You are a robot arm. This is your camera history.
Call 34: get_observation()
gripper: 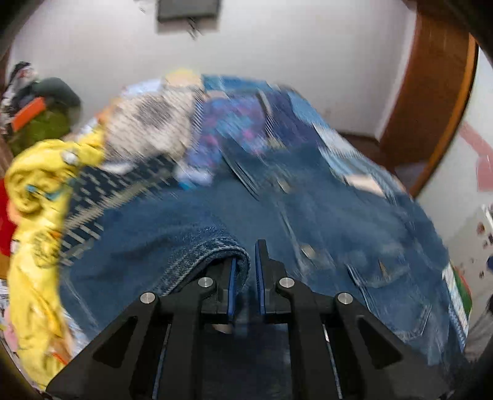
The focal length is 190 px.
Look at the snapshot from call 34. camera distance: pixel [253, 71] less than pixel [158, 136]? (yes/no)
no
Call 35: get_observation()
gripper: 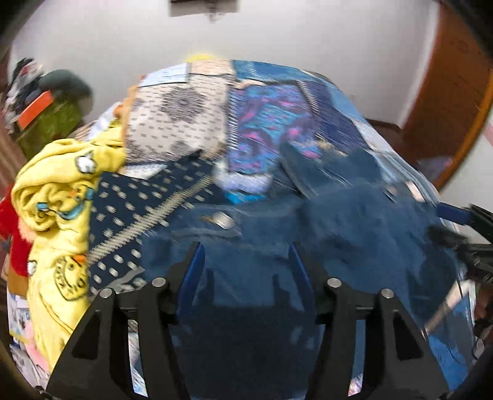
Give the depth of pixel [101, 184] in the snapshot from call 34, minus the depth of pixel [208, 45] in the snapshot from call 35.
-0.623m
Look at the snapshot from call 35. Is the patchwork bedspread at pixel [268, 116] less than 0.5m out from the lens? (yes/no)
yes
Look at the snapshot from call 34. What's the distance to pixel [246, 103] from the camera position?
0.459m
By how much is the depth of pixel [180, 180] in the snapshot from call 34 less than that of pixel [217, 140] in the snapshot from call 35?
0.055m
